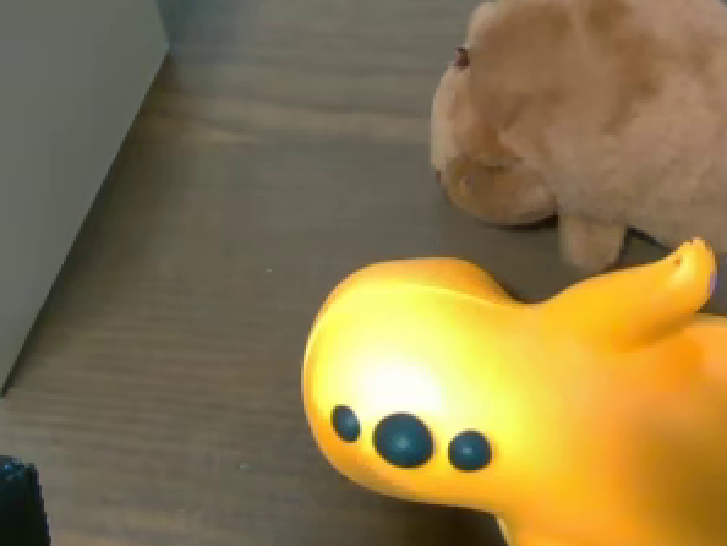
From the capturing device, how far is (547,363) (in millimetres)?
176

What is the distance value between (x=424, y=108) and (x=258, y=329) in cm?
12.2

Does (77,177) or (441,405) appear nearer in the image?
(441,405)

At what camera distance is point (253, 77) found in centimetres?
34.8

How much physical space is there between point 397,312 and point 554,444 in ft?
0.15

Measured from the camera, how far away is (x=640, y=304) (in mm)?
170

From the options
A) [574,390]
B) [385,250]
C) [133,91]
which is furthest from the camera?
[133,91]

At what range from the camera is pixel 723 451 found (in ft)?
0.54

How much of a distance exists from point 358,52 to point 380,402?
21.6 centimetres

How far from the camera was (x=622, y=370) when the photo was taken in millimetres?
172

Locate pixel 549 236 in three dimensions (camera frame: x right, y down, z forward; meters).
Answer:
(0.066, -0.013, 0.279)

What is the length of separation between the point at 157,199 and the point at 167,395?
0.09m

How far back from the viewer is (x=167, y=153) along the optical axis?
32.3 centimetres

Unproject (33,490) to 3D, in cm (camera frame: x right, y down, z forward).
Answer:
(-4.1, 2.7, 10.1)

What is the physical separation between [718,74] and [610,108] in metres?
0.03

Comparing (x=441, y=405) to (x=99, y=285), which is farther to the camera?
(x=99, y=285)

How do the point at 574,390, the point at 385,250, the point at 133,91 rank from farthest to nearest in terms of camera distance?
the point at 133,91 > the point at 385,250 > the point at 574,390

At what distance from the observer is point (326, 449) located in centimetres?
19.4

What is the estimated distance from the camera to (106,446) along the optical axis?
24.4 centimetres

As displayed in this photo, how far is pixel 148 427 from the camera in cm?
24.7

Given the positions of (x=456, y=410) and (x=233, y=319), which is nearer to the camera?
(x=456, y=410)

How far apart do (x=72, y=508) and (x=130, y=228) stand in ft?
0.35

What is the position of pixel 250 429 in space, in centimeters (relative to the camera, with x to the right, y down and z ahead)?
(-3.3, 4.7, 24.3)
